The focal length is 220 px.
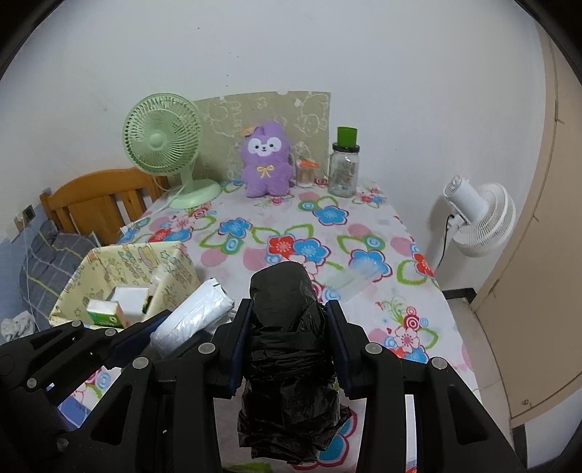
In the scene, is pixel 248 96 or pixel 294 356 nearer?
pixel 294 356

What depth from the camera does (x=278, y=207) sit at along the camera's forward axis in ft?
1.789

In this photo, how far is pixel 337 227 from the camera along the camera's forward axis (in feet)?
1.548

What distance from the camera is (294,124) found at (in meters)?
0.595

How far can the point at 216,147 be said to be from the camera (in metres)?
0.638

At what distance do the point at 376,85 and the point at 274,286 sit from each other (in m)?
0.684

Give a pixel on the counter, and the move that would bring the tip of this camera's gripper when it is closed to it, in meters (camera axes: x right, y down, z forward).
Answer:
(363, 233), offset (0.156, -0.071, 0.325)

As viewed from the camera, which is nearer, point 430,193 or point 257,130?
point 257,130

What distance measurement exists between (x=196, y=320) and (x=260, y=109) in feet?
2.093

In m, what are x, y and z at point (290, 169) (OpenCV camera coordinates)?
(0.002, -0.215, 0.581)

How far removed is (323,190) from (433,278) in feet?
1.275

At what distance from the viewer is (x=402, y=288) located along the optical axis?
13.12 inches

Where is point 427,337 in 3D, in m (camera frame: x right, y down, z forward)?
(0.197, 0.126, 0.258)

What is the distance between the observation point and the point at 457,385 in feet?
0.163

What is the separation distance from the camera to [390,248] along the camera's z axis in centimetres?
41.5

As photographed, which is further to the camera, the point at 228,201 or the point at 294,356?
the point at 228,201

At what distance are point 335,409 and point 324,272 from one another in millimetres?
294

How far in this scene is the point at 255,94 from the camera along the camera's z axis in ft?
1.751
